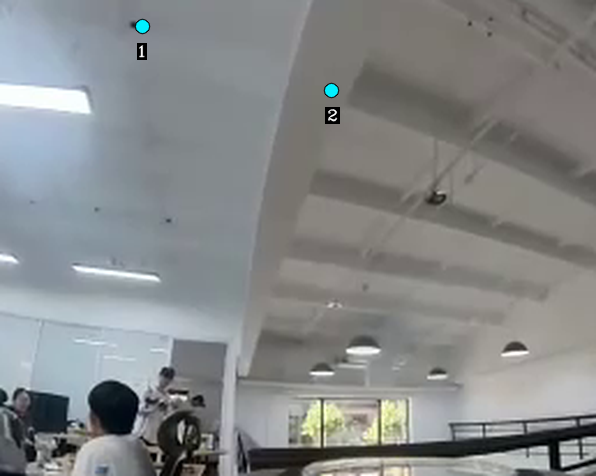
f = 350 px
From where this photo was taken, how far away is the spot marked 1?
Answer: Roughly 262 cm.
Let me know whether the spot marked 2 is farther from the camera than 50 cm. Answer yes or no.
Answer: Yes.
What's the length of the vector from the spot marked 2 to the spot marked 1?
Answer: Roughly 223 cm.
